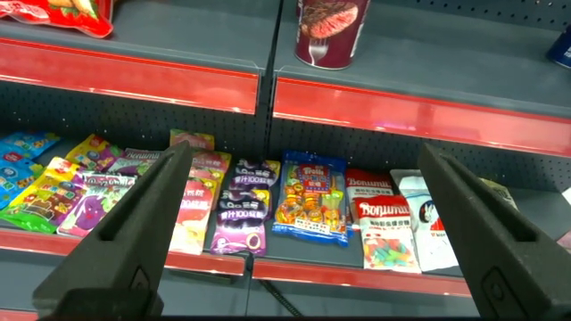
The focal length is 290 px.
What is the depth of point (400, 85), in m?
0.297
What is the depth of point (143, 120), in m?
0.736
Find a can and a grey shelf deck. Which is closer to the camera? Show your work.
Can: pixel (332, 18), depth: about 27.2 cm
Grey shelf deck: pixel (433, 54), depth: about 37.5 cm
Comparison: 27.2 < 37.5
Closer to the camera: can
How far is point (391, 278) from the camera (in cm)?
61.1
